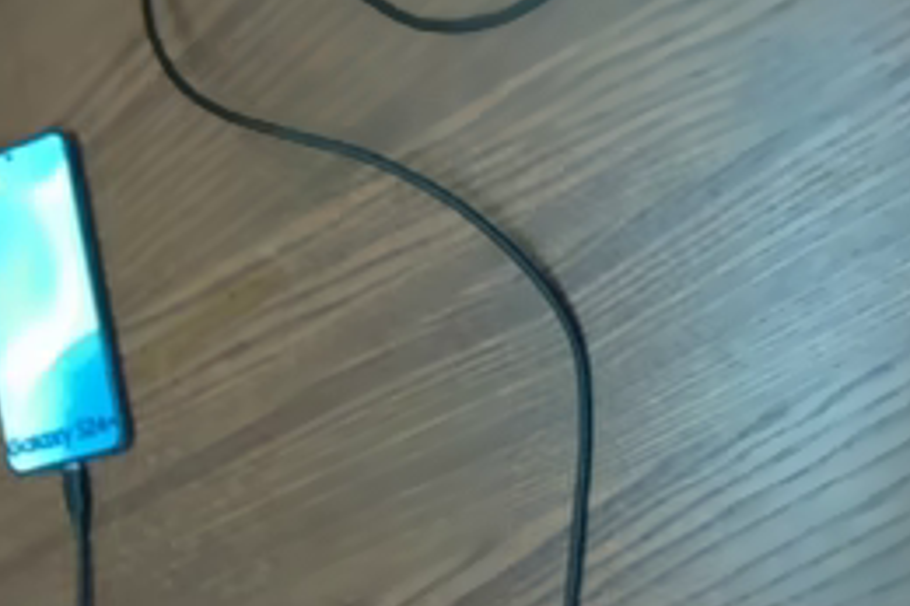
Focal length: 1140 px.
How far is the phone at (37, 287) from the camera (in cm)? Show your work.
True span ≈ 15.6 cm
Edges: (10, 147), (72, 459)
Span in the image = √((72 - 10)² + (459 - 147)²) = 318 px
Depth = focal length × true span / span in the image = 1140 × 15.6 / 318 = 55.9 cm
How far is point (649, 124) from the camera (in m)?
0.44
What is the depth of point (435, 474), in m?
0.47
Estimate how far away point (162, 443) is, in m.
0.53
